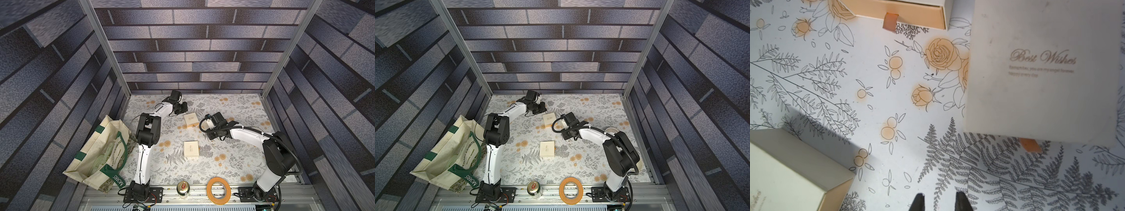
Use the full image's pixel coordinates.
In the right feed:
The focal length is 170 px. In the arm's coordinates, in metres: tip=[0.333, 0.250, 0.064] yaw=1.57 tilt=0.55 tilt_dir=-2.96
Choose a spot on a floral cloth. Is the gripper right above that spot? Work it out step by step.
Floral cloth: pixel (879, 81)
Going straight down, the gripper lands at: (945, 175)
Offset right in the image ≈ -0.062 m
Offset up in the image ≈ 0.078 m
Image right, in the arm's axes = (cos(yaw), sin(yaw)) = (cos(1.57), sin(1.57)) = (0.001, 1.000)
Image up, in the arm's axes = (-sin(yaw), cos(yaw)) = (-1.000, 0.001)
Move = offset right * image right + offset up * image up = -0.062 * (0.001, 1.000) + 0.078 * (-1.000, 0.001) = (-0.078, -0.062) m
Goal = tip + move = (0.333, 0.250) + (-0.078, -0.062) = (0.255, 0.188) m
Distance to move = sqrt((-0.078)^2 + (-0.062)^2) = 0.100 m
Lined up (within 0.02 m)? 0.100 >= 0.02, so no
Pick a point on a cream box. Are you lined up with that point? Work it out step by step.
Cream box: pixel (763, 189)
Going straight down, the gripper lands at: (945, 175)
Offset right in the image ≈ -0.135 m
Offset up in the image ≈ -0.005 m
Image right, in the arm's axes = (cos(yaw), sin(yaw)) = (cos(1.57), sin(1.57)) = (0.001, 1.000)
Image up, in the arm's axes = (-sin(yaw), cos(yaw)) = (-1.000, 0.001)
Move = offset right * image right + offset up * image up = -0.135 * (0.001, 1.000) + (-0.005) * (-1.000, 0.001) = (0.005, -0.135) m
Goal = tip + move = (0.333, 0.250) + (0.005, -0.135) = (0.338, 0.115) m
Distance to move = sqrt(0.005^2 + (-0.135)^2) = 0.135 m
Lined up (within 0.02 m)? 0.135 >= 0.02, so no
